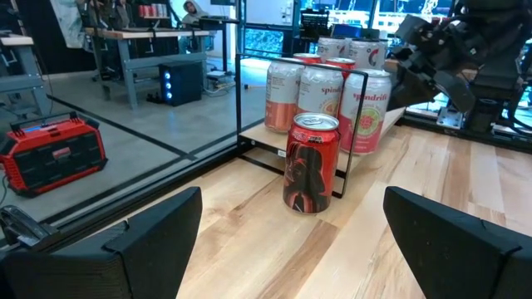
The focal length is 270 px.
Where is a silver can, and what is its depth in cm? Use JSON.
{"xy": [366, 54], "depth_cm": 49.4}
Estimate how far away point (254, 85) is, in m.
3.670
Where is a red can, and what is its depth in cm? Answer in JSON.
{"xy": [312, 145], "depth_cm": 30.4}
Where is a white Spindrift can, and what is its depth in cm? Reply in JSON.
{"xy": [322, 81], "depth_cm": 38.5}
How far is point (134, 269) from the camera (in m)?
0.063
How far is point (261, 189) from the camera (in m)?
0.388
